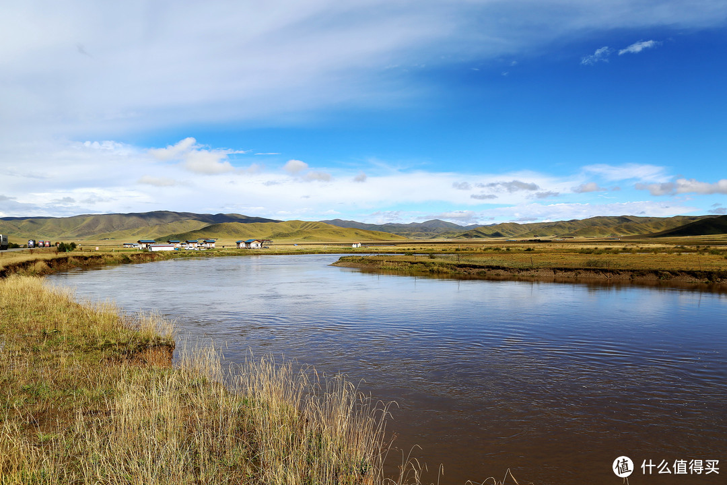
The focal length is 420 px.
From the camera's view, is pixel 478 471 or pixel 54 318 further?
pixel 54 318

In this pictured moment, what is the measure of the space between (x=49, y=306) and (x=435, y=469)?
1854 cm

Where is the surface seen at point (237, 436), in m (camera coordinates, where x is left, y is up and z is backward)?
(2.22, -3.44, -7.47)

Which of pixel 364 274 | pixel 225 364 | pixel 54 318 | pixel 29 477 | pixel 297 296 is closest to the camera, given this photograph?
pixel 29 477

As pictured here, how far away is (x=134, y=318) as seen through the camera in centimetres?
1906

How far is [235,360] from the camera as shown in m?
13.4

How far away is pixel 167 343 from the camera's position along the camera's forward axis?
1437cm

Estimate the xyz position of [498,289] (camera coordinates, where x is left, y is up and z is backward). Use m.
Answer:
(-10.30, -3.62, -32.25)

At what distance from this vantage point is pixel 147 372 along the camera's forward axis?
10312 mm

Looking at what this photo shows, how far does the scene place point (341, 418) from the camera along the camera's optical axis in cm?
813

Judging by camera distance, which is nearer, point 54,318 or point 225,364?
point 225,364

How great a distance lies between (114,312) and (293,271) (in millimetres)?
37000

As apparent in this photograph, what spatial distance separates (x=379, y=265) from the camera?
56.0 metres

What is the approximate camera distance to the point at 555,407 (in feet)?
32.0

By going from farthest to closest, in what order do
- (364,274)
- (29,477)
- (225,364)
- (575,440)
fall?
1. (364,274)
2. (225,364)
3. (575,440)
4. (29,477)

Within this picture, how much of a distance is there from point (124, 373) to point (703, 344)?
62.3 feet

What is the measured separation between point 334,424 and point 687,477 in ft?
20.0

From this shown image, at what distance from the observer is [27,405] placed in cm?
816

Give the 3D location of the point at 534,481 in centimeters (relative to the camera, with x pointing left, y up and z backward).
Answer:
(-278, -387, -686)

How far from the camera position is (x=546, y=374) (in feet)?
39.5

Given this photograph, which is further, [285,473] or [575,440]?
[575,440]

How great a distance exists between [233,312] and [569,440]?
18170 millimetres

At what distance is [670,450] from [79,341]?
15.6 meters
